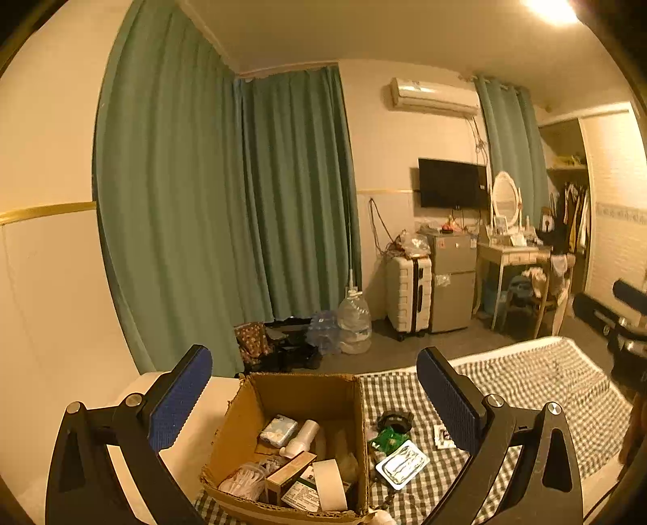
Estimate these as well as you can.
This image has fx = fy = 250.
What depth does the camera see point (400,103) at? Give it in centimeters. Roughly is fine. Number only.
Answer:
163
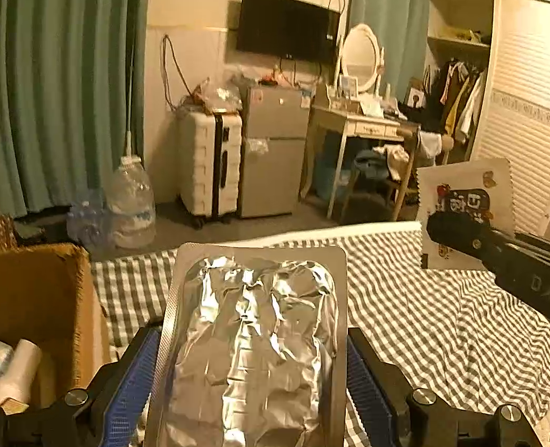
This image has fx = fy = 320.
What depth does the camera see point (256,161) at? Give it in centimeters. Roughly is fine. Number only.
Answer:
178
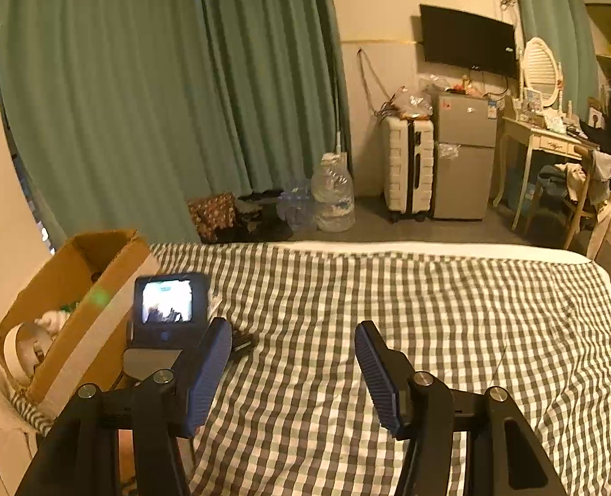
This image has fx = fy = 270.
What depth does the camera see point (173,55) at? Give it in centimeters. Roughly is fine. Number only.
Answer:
118
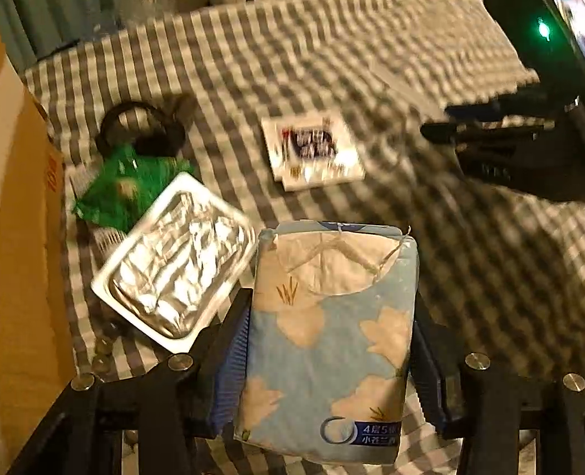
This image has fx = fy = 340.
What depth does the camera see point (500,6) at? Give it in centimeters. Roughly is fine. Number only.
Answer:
10
